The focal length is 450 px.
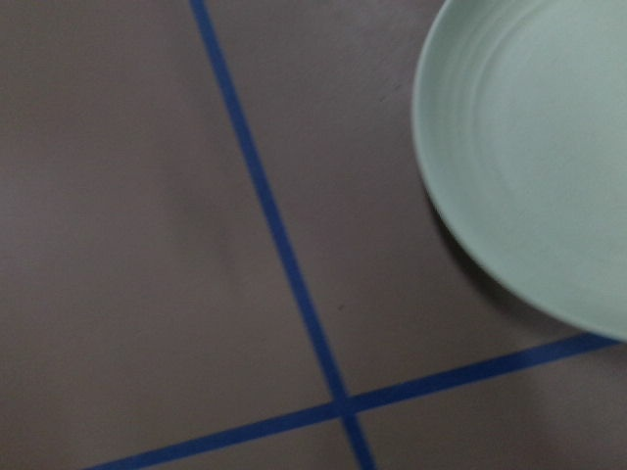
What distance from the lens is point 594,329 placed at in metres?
0.213

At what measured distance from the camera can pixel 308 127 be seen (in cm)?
27.9

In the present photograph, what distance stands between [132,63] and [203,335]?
0.628 ft

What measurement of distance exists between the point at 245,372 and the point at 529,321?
17.1 cm

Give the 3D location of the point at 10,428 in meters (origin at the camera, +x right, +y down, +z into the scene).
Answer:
(-0.225, 0.145, 0.333)

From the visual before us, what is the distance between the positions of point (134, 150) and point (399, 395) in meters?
0.233

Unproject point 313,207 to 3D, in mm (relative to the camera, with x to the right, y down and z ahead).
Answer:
(0, -16, 277)

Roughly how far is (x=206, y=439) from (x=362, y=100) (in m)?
0.236

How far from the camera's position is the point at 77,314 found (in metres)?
0.319

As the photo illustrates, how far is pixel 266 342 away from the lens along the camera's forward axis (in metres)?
0.284

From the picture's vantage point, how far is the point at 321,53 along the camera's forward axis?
0.277 meters

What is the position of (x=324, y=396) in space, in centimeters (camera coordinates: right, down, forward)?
(0.7, 9.9, 27.4)

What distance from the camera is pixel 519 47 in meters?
0.244

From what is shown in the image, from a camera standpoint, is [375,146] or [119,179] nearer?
[375,146]

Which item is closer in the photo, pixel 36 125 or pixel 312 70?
pixel 312 70

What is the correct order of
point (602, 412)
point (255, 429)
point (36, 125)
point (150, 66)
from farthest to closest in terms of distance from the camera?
point (36, 125)
point (150, 66)
point (255, 429)
point (602, 412)

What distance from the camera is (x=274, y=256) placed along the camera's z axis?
11.14 inches

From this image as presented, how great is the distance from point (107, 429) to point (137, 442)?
0.025 metres

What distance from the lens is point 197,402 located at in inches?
11.61

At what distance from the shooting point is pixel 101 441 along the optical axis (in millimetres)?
313

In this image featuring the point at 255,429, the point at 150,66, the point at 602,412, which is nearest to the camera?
the point at 602,412

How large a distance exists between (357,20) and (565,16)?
114 millimetres

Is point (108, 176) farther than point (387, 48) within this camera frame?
Yes
